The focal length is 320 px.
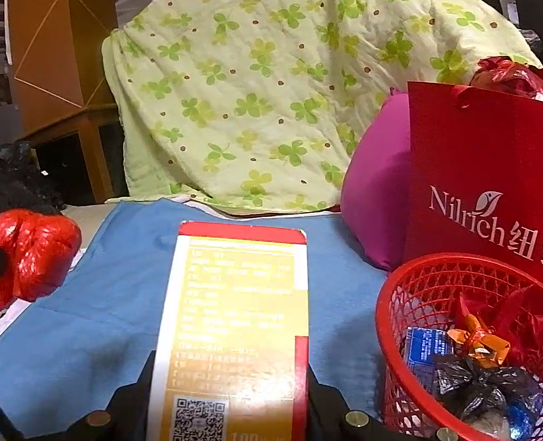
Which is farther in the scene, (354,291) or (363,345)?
(354,291)

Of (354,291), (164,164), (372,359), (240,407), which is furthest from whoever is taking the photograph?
(164,164)

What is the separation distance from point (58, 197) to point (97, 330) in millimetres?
745

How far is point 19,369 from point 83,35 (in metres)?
1.218

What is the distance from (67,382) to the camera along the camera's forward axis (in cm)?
33.2

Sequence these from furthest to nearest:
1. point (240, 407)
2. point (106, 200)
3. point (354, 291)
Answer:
point (106, 200), point (354, 291), point (240, 407)

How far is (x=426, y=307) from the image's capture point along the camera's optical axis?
31.5 centimetres

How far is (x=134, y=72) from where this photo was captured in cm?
107.4

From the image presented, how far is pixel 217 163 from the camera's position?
1.053m

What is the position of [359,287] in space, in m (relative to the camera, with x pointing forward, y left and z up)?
(0.510, -0.151, -0.109)

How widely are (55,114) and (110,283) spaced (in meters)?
0.849

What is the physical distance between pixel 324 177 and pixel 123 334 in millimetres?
783

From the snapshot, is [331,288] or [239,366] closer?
[239,366]

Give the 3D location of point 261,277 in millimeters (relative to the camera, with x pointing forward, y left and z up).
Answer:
(102, 3, -19)

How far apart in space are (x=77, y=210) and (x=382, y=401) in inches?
44.90

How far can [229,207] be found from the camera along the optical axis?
38.09 inches

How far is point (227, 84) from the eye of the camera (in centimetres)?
108.5

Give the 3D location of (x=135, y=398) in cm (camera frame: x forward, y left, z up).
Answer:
(7.1, 3.7, -4.9)

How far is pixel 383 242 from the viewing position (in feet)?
1.811

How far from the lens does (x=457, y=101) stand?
28.9 cm

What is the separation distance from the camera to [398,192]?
1.707 feet

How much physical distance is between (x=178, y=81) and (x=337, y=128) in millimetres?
605

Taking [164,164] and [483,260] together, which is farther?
[164,164]
